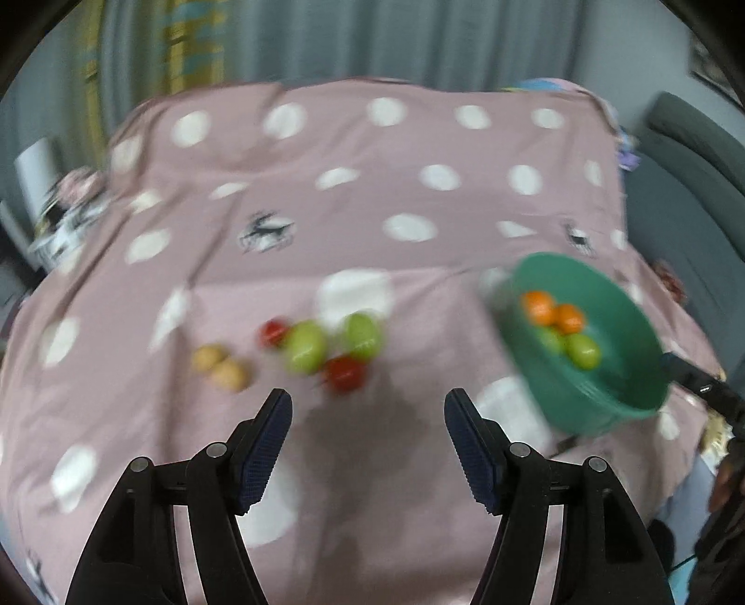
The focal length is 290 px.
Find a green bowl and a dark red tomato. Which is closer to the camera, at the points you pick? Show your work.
Green bowl: at (593, 389), depth: about 14.8 cm
Dark red tomato: at (345, 373), depth: about 21.2 cm
Comparison: 14.8 < 21.2
Answer: green bowl
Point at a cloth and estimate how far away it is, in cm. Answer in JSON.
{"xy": [389, 200], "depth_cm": 43.7}
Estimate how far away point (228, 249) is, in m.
0.318
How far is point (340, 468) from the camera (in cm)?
18.2
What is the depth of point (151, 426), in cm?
14.7
